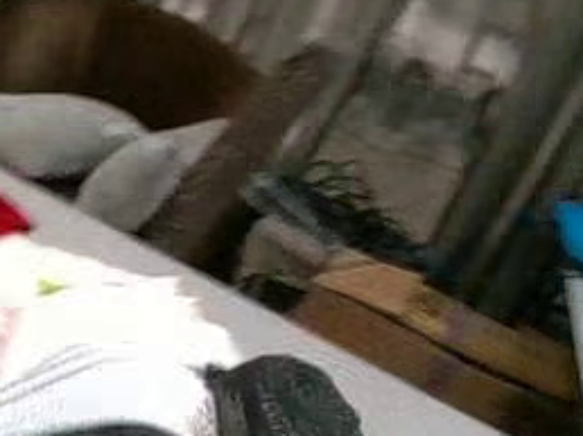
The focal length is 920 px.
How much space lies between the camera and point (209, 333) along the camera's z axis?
25.56 inches

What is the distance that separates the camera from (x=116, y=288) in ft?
2.046

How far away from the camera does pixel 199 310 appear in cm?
70.5

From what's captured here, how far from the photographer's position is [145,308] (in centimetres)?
61.5

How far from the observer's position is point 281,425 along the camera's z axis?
0.246 ft

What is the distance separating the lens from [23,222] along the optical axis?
1.952ft
